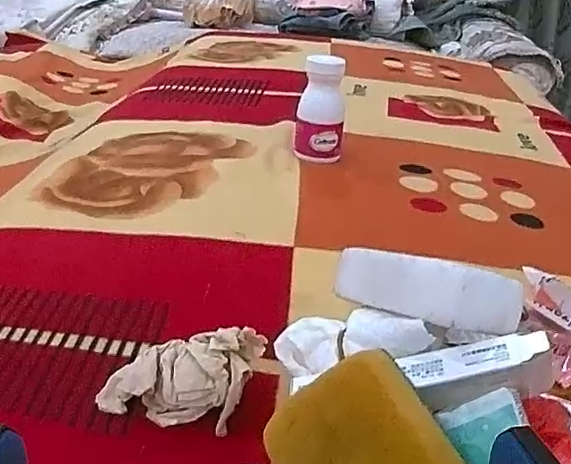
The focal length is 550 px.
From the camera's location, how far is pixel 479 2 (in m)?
1.686

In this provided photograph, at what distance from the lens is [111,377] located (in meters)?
0.266

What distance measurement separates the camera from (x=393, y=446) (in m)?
0.191

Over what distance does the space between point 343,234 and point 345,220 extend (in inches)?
0.78

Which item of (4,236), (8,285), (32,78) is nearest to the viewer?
(8,285)

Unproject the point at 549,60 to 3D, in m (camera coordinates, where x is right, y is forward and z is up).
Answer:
(0.671, 1.249, 0.449)

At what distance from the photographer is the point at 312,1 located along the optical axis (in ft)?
4.609

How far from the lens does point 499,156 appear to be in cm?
62.3

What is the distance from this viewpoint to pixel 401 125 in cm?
67.5

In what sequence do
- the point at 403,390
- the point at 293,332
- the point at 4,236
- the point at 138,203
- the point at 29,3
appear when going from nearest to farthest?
1. the point at 403,390
2. the point at 293,332
3. the point at 4,236
4. the point at 138,203
5. the point at 29,3

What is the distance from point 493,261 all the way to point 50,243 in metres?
0.352

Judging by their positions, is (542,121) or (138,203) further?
(542,121)

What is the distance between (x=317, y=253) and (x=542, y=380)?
0.218 m

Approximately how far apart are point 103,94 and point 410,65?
557 millimetres

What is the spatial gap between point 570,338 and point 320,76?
33.6 cm

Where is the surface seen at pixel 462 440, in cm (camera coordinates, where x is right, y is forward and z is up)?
(7.4, 20.8, -8.4)

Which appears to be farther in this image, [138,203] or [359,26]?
[359,26]

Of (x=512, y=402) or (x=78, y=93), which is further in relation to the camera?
(x=78, y=93)

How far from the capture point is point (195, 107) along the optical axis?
0.672m

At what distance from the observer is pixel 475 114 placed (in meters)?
0.754

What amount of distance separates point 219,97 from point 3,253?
15.97 inches

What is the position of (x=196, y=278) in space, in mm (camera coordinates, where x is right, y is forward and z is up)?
(-61, 376, -32)

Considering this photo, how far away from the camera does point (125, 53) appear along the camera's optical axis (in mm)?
1363
